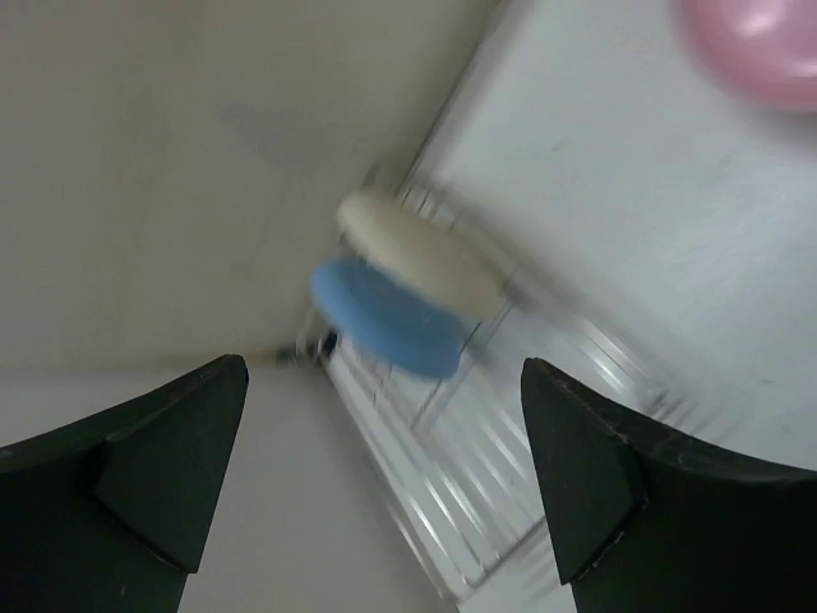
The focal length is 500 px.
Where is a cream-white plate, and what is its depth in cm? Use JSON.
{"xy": [421, 249], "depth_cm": 50.4}
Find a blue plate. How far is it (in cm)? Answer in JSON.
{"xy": [389, 318], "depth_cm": 53.0}
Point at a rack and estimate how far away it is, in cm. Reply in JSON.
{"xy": [511, 460], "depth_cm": 58.2}
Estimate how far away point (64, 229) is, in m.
0.519
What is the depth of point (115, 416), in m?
0.096
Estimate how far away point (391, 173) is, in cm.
69.7
